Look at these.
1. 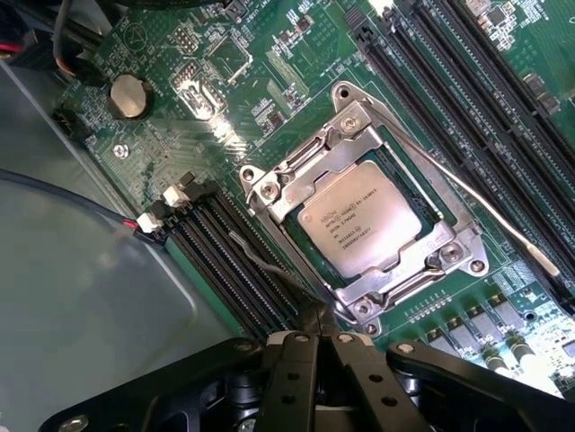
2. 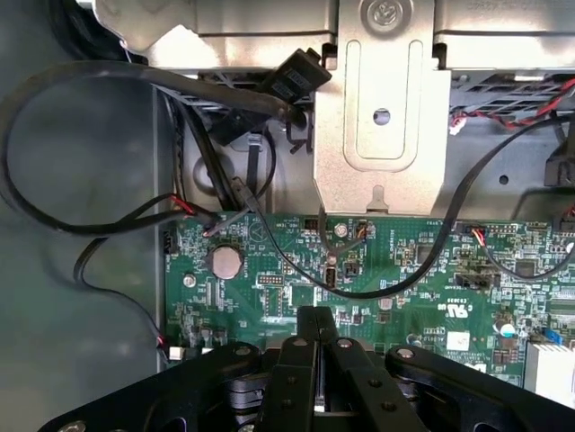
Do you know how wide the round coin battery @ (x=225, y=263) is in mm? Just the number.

22

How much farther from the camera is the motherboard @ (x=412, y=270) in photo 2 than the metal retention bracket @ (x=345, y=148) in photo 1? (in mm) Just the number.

67

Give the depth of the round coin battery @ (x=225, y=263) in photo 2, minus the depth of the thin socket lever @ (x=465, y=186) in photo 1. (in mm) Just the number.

76

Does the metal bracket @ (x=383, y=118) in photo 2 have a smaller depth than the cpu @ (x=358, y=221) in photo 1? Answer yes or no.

yes

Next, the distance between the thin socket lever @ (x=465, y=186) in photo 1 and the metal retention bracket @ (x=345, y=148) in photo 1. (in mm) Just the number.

51

